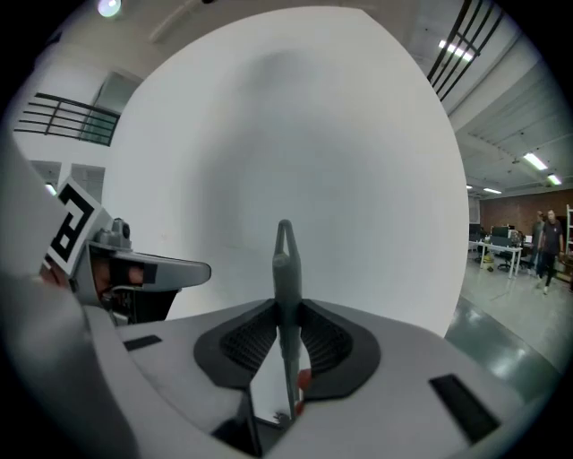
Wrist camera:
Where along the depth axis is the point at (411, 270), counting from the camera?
approx. 176 millimetres
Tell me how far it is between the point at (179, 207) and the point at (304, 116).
approx. 376 millimetres
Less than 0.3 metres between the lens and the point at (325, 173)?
yes
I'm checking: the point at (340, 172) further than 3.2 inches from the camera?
yes
